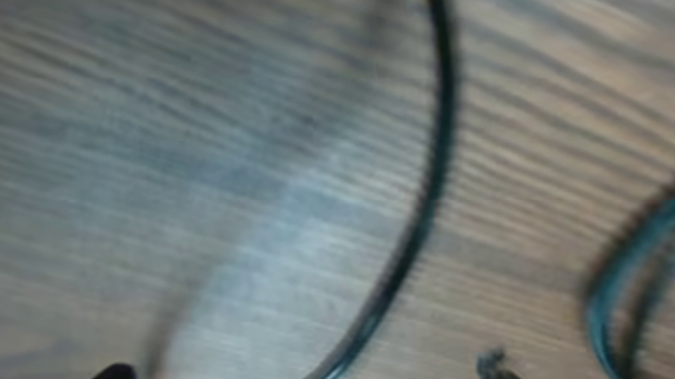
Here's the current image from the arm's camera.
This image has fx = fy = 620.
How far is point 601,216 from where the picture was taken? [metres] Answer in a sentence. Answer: Point 601,216 sits about 0.178 m away.
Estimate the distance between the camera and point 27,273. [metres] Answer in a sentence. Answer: It's 0.187 m away.
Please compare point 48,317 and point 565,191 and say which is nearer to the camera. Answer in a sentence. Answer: Point 565,191 is closer.
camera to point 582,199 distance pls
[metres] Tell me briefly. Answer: Somewhere near 0.174 m.
